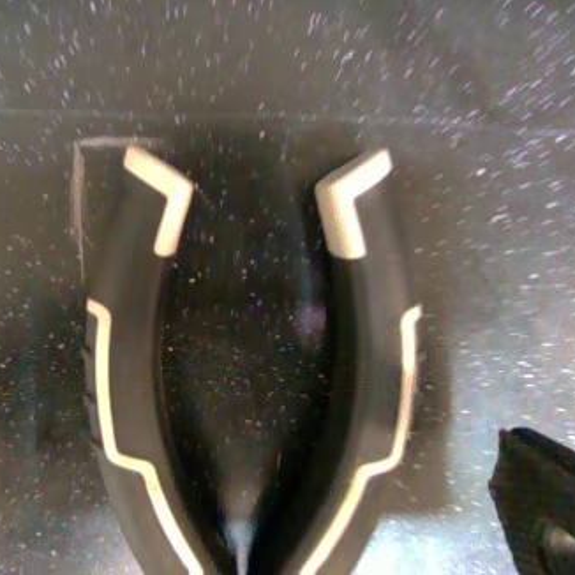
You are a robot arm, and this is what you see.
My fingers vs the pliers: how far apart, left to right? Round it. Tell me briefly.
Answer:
Laterally, the pliers lies away from the gripper tips by 0.02 metres right.
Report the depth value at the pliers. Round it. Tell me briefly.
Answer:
The depth of the pliers is 0.10 metres.
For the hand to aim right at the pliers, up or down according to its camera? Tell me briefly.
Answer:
Per the wrist feed, pointing the jaws at the pliers needs a move down.
